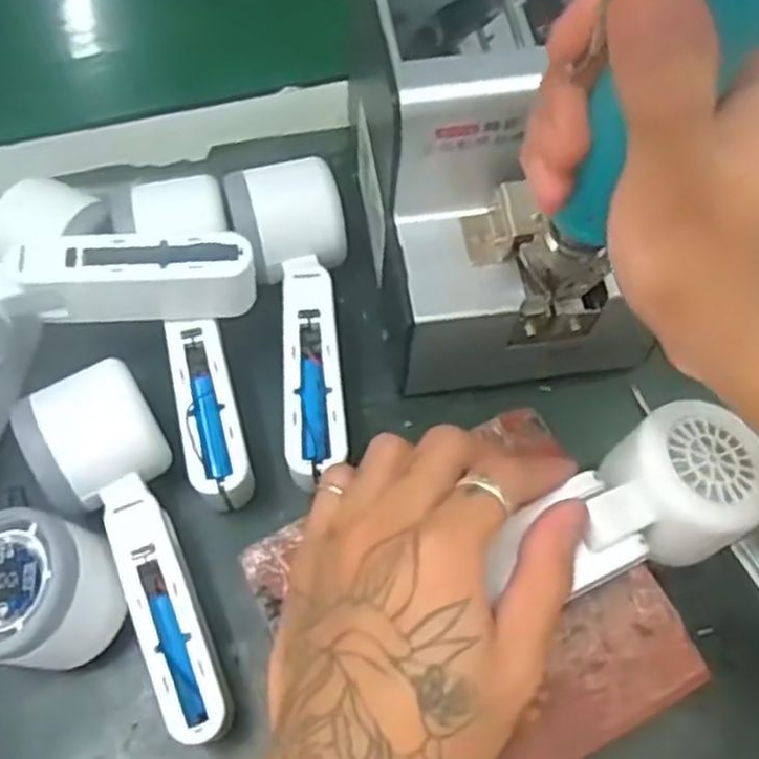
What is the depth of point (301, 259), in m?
0.36
